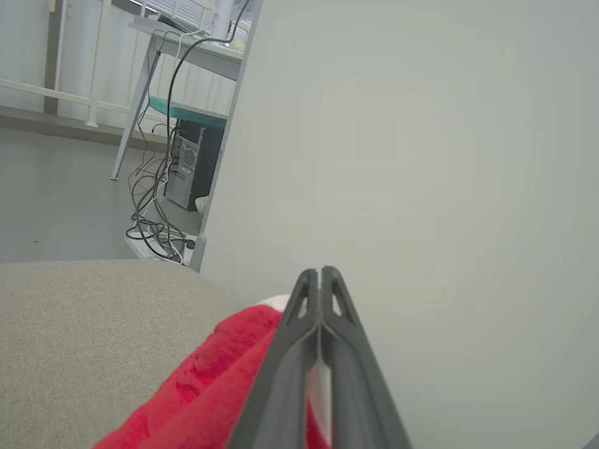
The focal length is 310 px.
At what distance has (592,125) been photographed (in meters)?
0.36

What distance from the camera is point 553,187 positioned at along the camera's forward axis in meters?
0.39

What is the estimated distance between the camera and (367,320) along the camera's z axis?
1.869 feet

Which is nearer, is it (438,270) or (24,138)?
(438,270)

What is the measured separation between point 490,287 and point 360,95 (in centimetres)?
40.3

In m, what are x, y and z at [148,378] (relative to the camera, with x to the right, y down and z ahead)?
(-0.159, 0.161, 0.316)

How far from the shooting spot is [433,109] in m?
0.50

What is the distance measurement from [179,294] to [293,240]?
29.6cm

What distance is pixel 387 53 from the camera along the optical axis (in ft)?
1.81

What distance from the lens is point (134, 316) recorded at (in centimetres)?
39.6

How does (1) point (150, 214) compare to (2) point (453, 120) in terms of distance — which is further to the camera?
(1) point (150, 214)

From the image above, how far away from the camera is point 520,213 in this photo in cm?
41.0

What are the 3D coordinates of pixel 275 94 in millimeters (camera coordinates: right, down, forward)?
(-56, -304, 751)

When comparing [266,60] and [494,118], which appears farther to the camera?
[266,60]

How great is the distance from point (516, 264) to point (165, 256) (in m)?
1.16

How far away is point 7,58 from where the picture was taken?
1698mm

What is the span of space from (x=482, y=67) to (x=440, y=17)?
0.375 feet

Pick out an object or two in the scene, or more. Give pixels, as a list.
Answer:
- red garment (210, 386)
